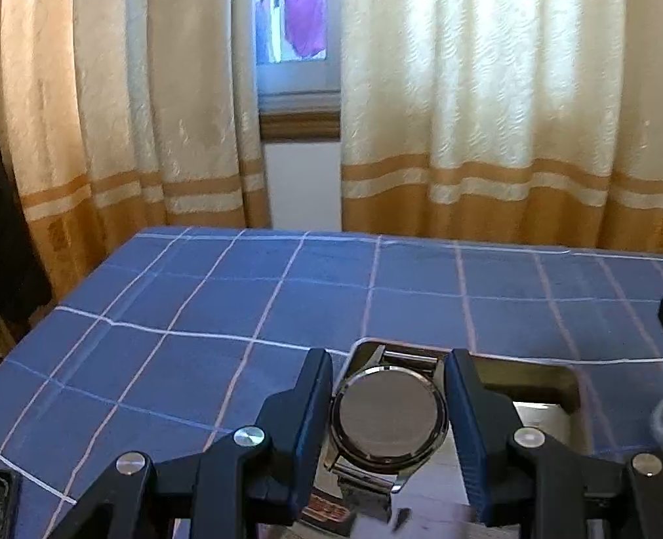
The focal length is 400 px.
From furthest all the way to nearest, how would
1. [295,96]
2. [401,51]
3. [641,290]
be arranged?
[295,96] > [401,51] > [641,290]

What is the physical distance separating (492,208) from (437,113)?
220 millimetres

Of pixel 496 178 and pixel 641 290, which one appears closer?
pixel 641 290

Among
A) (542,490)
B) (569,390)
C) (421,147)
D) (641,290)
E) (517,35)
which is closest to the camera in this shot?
(542,490)

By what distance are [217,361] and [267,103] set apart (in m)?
0.692

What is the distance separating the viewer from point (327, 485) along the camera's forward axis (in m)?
0.206

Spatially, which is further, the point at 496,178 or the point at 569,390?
the point at 496,178

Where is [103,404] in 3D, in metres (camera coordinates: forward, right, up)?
(0.263, -0.178, -0.103)

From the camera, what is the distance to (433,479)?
208 millimetres

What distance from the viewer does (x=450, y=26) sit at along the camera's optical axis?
55.4 centimetres

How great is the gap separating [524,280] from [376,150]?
17.27 inches

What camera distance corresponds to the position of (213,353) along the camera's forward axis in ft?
1.030

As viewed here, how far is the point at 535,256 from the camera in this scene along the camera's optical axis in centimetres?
41.2

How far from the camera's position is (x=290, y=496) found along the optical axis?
6.9 cm

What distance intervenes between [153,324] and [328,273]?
0.593 feet

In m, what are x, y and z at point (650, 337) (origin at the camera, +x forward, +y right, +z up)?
(0.284, 0.292, -0.067)

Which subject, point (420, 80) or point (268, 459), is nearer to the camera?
point (268, 459)

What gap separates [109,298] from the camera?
0.387 meters

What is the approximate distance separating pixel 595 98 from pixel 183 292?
0.764 meters

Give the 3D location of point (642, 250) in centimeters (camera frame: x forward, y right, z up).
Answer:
(69.9, 68.4, 3.7)

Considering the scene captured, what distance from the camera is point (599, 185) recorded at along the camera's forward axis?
2.162 ft

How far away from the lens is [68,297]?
1.283 feet

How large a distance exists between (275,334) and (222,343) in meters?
0.046
